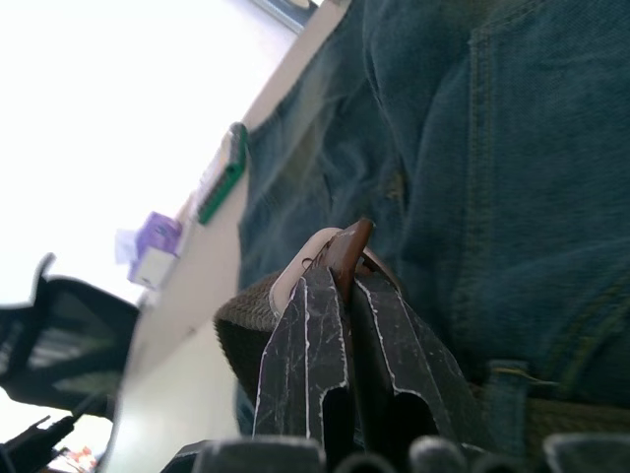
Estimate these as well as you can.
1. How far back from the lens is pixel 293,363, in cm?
That's 6.2 cm.
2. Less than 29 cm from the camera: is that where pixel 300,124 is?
no
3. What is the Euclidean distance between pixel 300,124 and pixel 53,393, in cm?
About 118.3 cm.
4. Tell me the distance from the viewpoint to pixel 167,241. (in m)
Approximately 0.729 m.
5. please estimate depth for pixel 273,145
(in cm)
46.1 cm or so.
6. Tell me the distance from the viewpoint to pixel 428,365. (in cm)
Roughly 6.2 cm from the viewpoint.
